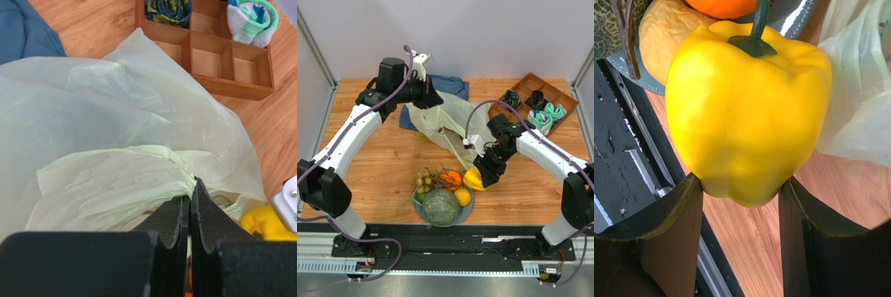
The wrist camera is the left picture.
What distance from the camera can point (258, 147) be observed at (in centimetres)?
49.7

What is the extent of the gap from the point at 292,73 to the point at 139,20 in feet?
1.192

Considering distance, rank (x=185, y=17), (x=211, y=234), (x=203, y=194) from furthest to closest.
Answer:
1. (x=185, y=17)
2. (x=203, y=194)
3. (x=211, y=234)

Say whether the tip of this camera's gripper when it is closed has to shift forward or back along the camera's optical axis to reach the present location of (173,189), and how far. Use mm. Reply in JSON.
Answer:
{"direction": "back", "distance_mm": 20}

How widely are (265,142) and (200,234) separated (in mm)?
483

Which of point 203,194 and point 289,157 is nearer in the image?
point 203,194

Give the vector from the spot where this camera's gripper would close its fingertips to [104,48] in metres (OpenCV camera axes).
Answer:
(-0.097, -0.189, 0.324)

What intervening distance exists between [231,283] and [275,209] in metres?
0.238

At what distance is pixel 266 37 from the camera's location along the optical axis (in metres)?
0.477

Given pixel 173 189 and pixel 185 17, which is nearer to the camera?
pixel 173 189

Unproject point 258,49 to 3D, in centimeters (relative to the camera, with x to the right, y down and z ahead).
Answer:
(21.6, -19.6, 50.2)

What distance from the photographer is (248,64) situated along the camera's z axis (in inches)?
21.10

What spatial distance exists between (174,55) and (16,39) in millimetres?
250

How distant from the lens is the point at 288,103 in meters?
0.543

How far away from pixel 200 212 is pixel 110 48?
0.435 m

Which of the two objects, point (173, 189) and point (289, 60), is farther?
point (289, 60)

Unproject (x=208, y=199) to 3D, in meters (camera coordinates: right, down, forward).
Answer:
(0.025, 0.021, 0.108)

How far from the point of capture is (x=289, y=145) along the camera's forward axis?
0.517m

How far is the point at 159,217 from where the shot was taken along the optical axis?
3.58 inches

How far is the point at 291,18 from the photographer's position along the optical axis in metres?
0.622

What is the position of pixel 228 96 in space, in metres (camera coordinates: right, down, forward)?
(0.157, -0.103, 0.508)

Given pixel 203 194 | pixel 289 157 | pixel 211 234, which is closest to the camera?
pixel 211 234

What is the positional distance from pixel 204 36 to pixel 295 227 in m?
0.377

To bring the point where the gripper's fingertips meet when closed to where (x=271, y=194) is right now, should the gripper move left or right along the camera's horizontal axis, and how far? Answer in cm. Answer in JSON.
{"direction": "right", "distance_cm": 21.0}

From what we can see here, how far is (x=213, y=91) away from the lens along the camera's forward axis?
0.491m

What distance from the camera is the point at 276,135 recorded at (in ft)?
1.691

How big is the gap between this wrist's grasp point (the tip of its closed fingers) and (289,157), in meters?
0.449
